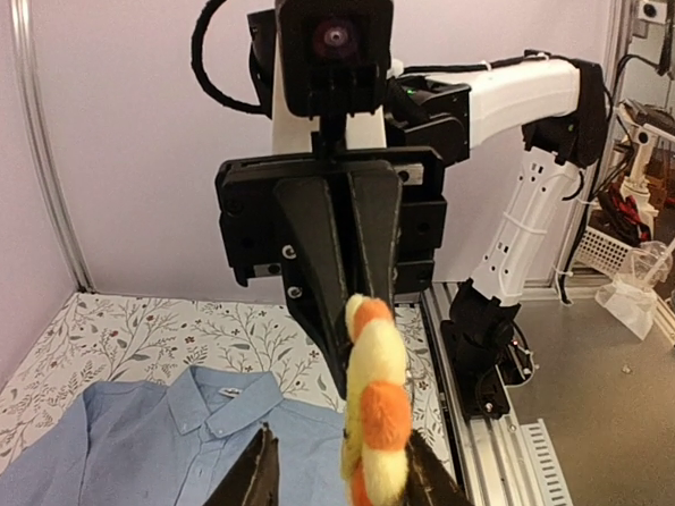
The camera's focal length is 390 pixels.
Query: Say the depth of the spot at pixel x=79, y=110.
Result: It's 55.8 cm away.
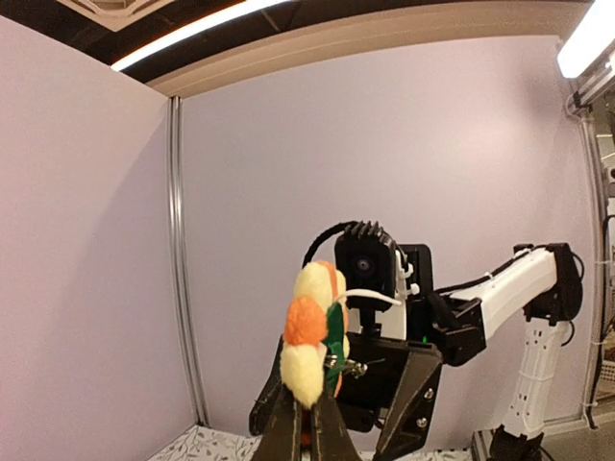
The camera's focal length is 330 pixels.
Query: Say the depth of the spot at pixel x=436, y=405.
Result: It's 62.8 cm away.
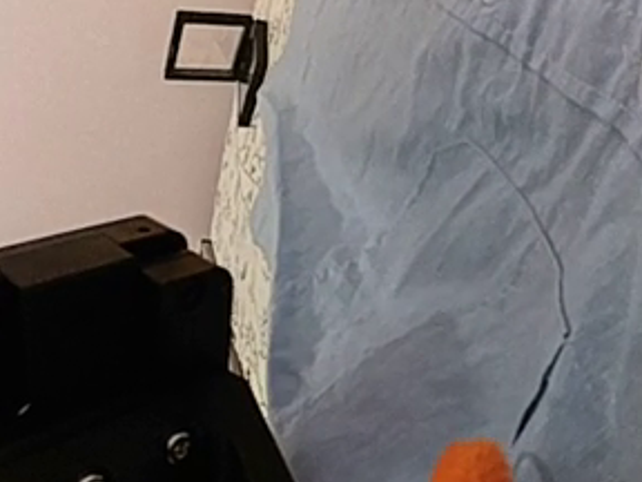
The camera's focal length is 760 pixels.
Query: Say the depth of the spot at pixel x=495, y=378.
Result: It's 17.9 cm away.
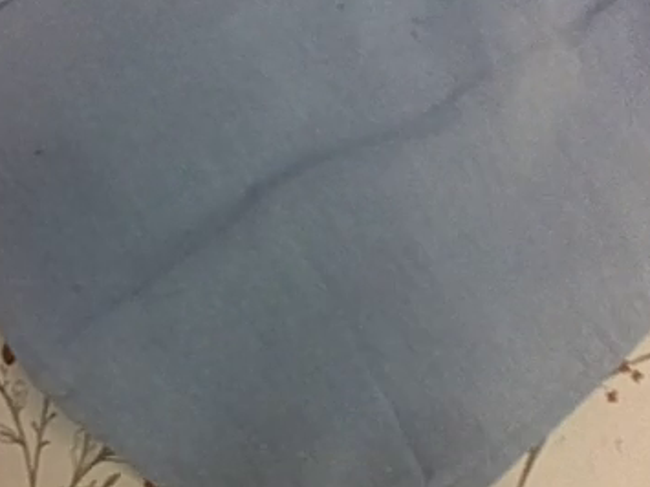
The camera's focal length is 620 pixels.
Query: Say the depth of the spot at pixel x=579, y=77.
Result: It's 19.1 cm away.
